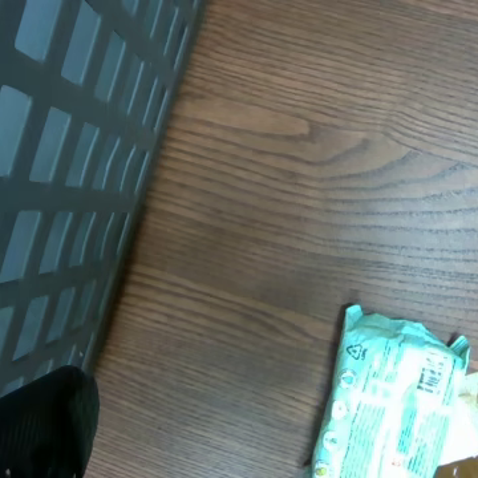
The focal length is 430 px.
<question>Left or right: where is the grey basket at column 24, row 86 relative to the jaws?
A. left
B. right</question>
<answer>A.</answer>
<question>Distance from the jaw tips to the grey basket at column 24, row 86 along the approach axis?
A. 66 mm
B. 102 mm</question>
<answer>A.</answer>
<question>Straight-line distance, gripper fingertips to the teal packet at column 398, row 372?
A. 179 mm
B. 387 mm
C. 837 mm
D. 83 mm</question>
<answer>A.</answer>
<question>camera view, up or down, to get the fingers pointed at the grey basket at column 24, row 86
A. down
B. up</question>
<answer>B.</answer>
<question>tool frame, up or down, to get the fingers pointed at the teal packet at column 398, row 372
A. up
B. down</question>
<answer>B.</answer>
